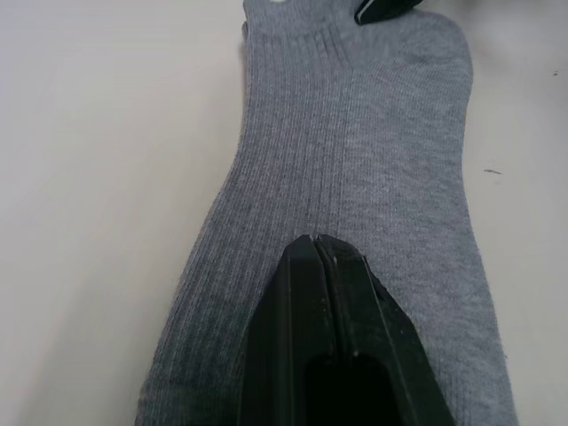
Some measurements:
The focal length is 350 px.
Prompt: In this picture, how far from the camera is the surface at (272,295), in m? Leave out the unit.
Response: 0.069

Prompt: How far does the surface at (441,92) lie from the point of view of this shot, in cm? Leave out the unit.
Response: 13.0

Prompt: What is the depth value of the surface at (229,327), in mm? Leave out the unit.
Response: 81

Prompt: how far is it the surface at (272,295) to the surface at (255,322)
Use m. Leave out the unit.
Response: 0.006

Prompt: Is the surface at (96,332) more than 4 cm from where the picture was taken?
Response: Yep

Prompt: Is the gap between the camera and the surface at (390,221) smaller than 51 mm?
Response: Nope

